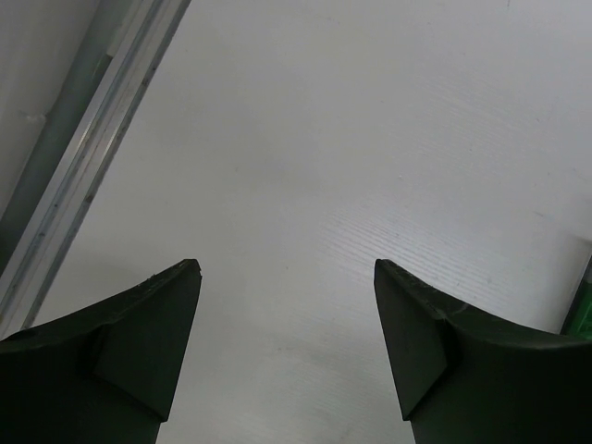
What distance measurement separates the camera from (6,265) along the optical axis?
12.02 inches

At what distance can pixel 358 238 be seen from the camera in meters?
0.337

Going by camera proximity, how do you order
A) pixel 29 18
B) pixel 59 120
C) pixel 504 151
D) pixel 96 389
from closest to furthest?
pixel 96 389 → pixel 29 18 → pixel 59 120 → pixel 504 151

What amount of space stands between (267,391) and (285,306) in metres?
0.074

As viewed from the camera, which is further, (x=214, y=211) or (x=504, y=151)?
(x=504, y=151)

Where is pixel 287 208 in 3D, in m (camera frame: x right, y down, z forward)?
(-0.010, -0.017, 0.331)

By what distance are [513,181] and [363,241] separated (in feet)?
0.557

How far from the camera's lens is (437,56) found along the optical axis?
1.203ft

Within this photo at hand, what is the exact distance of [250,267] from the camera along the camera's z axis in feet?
1.056

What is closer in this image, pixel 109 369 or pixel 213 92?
pixel 109 369

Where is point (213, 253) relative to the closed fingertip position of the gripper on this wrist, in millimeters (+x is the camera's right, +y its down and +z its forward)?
(-69, 7, 170)

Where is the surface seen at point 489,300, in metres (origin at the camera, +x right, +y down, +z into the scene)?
(0.185, 0.070, 0.347)

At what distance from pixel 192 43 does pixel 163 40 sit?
28 millimetres

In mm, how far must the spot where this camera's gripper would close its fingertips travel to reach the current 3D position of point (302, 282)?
180

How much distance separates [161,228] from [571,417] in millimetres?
312

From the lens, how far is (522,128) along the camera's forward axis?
1.215ft

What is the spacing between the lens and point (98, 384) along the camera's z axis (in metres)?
0.077

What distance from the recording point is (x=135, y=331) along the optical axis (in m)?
0.093

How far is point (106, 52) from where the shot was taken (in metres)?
0.339

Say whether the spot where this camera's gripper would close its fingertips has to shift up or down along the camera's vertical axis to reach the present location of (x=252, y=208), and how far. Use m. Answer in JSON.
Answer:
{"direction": "up", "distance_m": 0.033}

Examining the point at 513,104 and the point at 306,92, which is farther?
the point at 513,104

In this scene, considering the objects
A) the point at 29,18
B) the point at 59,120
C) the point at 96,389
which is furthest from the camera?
the point at 59,120

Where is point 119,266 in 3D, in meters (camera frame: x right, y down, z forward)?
(-0.153, 0.034, 0.308)

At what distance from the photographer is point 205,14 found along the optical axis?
34.1cm

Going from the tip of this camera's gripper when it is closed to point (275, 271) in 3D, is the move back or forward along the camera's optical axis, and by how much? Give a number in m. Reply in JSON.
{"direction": "forward", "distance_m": 0.175}

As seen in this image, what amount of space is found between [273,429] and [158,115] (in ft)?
0.970

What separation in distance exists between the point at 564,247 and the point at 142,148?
1.380 ft
